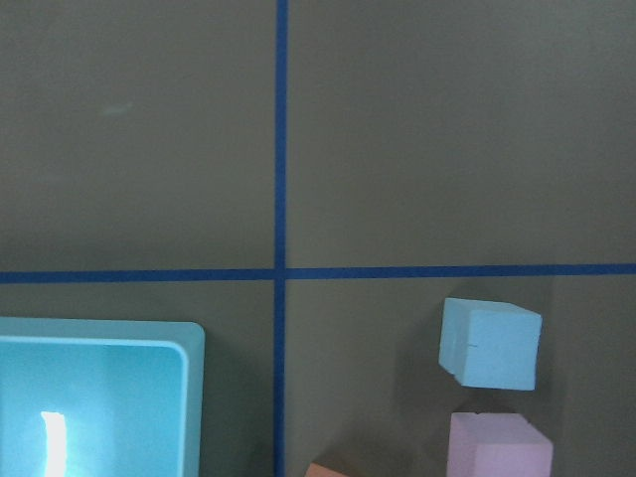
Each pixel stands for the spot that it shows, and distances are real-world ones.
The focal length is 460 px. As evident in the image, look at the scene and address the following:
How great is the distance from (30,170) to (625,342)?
1.823 feet

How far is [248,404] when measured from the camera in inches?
16.20

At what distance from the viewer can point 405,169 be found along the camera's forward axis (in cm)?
40.9

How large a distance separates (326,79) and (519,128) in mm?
178

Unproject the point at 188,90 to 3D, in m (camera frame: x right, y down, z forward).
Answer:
(-0.112, -0.129, 0.397)

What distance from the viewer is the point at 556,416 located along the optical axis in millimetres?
427

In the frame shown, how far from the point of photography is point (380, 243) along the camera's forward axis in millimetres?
411

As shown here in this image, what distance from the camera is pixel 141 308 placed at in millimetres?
403

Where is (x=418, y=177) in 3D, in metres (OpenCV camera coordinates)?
(0.090, -0.056, 0.410)

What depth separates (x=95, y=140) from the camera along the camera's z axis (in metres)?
0.40

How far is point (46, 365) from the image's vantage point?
0.40m

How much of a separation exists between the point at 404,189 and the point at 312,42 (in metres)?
0.15

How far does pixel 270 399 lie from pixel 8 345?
232 millimetres

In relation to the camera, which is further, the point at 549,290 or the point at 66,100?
the point at 549,290

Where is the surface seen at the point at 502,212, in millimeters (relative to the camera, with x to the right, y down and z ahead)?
(166, -26, 416)

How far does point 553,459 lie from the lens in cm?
42.8

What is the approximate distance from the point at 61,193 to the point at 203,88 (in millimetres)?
152

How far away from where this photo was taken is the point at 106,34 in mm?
392

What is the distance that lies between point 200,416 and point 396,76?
0.34 meters
